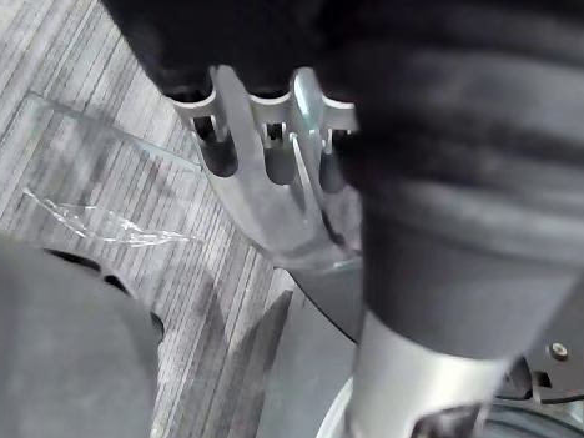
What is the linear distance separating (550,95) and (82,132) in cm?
64.6

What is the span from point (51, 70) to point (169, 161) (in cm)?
19.9

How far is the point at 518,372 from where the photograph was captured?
0.221m

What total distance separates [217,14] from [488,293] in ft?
0.214

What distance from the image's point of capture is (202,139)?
0.129 meters

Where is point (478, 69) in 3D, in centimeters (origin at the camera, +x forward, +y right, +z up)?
(4.8, 2.4, 1.9)

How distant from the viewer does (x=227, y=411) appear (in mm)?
603

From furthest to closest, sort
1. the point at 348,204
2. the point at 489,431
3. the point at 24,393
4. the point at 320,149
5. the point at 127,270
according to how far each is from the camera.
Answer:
the point at 127,270 > the point at 489,431 > the point at 348,204 > the point at 320,149 > the point at 24,393

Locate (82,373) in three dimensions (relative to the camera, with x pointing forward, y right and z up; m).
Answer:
(0.114, -0.062, -0.046)

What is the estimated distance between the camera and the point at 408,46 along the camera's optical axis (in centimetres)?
5.0

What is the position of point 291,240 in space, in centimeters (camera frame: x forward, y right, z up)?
(20.4, 0.0, -1.2)

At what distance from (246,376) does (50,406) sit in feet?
1.859

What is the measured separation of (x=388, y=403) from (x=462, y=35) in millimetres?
70

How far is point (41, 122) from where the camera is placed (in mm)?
565

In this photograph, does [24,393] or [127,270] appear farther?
[127,270]

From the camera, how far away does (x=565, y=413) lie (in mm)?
227

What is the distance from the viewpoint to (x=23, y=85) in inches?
22.22

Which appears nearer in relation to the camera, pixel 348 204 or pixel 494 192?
pixel 494 192

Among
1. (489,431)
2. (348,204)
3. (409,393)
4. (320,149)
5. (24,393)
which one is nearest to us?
(409,393)

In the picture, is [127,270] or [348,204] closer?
[348,204]

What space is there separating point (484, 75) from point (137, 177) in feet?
2.029

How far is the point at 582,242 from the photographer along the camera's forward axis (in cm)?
5.5

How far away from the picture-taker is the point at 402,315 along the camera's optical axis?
0.071 meters
